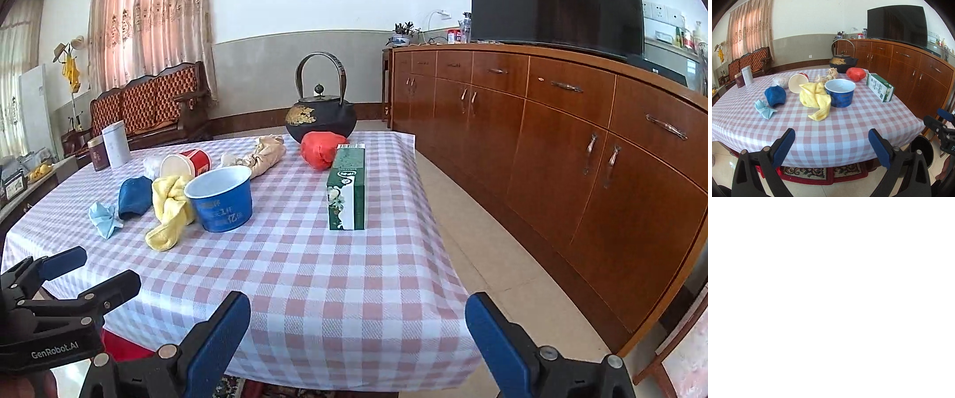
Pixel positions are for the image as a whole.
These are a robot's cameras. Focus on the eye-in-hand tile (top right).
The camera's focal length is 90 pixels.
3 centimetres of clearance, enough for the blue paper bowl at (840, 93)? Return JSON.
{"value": false}

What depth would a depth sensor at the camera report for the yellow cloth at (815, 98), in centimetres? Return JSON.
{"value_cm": 20.9}

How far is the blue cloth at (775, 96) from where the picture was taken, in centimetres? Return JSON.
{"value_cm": 23.8}

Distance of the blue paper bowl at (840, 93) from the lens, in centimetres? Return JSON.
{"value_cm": 20.9}

